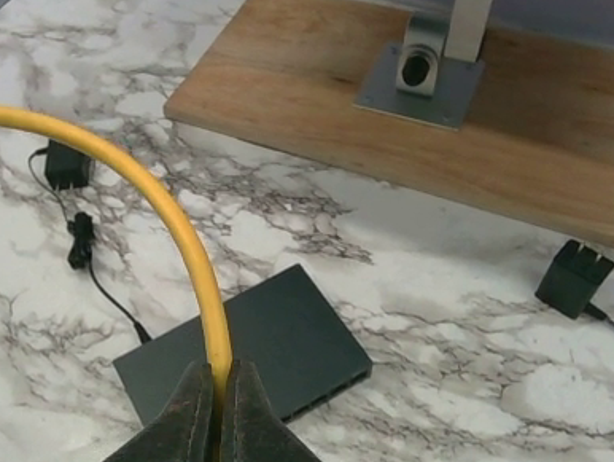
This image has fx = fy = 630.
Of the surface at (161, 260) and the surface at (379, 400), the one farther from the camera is the surface at (161, 260).
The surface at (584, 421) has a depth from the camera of 42.8cm.
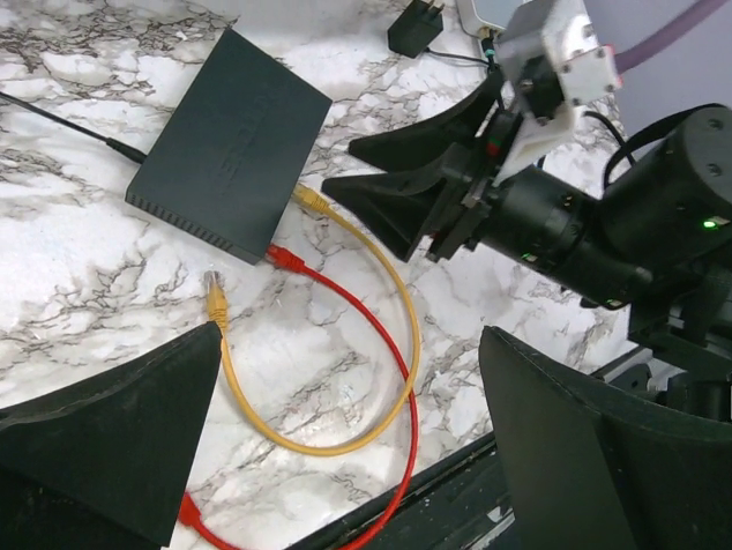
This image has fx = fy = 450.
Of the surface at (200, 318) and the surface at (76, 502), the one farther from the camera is the surface at (200, 318).
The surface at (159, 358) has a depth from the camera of 11.0cm.
